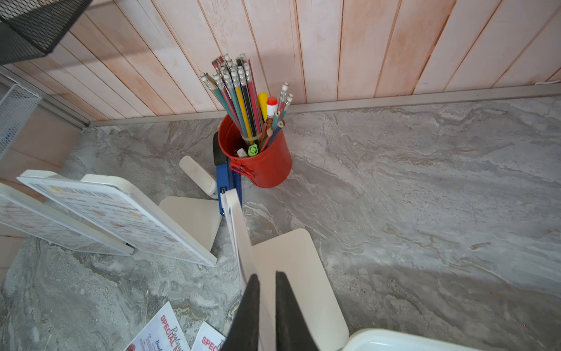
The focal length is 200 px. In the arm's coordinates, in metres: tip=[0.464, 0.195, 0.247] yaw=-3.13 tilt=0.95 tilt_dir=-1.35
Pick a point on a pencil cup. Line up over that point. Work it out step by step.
Pencil cup: pixel (267, 167)
Going straight down, the gripper lands at: (312, 279)
Gap right in the image ≈ -0.048 m
Gap up in the image ≈ 0.144 m
Image right, in the arm's axes = (cos(yaw), sin(yaw)) = (cos(-3.13), sin(-3.13)) = (-1.000, -0.012)
Image up, in the arm's axes = (-sin(yaw), cos(yaw)) = (0.012, -1.000)
Move = gap right × image right + gap up × image up = -0.048 × (-1.000, -0.012) + 0.144 × (0.012, -1.000) = (0.050, -0.143) m
Goal = tip + move = (0.464, 0.195) + (0.050, -0.143) = (0.514, 0.052) m
Distance to move = √(0.050² + (-0.143)²) = 0.151 m
Lined up before the move (within 0.02 m)? 0.151 ≥ 0.02, so no
